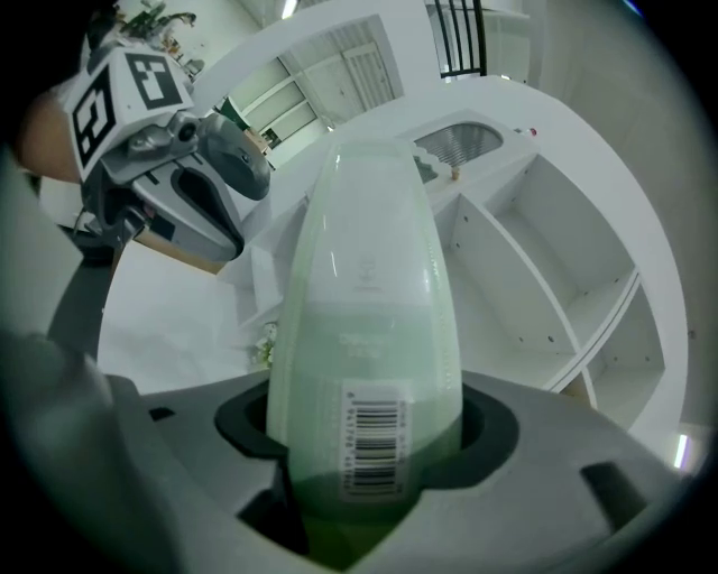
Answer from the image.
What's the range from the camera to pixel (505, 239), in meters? 0.257
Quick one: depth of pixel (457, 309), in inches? 18.0
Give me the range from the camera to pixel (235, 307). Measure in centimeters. 58.5
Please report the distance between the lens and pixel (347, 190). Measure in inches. 3.7
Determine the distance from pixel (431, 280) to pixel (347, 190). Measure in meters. 0.071
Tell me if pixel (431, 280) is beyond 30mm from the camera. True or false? true
